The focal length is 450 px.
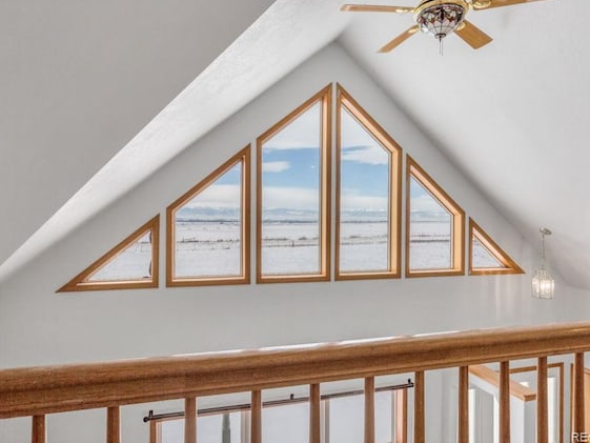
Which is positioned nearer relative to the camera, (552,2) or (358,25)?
(552,2)

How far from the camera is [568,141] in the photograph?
3.60m

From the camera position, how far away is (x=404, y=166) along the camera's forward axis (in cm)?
491

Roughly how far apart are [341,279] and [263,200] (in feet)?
3.82

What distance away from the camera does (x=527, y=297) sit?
5.41 metres

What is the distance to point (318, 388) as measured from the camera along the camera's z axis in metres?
0.89

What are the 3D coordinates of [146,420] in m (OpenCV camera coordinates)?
(-1.29, 1.73, 3.95)

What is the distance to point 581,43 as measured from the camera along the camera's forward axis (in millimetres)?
2862

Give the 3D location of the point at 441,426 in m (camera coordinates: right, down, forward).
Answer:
(1.55, 2.18, 4.76)

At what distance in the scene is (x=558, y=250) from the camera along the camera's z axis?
5.05 m

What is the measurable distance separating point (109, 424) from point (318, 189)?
4.06 meters

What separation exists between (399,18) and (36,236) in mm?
3102

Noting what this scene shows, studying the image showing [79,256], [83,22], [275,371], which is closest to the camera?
[275,371]

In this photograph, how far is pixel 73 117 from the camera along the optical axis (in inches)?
74.3

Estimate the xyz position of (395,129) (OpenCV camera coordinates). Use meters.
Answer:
(1.10, -1.00, 4.90)

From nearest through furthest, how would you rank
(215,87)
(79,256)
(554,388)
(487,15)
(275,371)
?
(275,371) < (215,87) < (487,15) < (79,256) < (554,388)

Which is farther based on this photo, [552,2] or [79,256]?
[79,256]

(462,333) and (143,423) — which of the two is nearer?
(462,333)

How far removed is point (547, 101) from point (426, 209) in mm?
1889

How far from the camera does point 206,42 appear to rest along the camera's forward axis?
1952 millimetres

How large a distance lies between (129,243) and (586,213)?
4.24m

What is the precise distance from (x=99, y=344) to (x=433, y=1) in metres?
3.79

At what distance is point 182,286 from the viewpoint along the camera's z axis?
430 centimetres
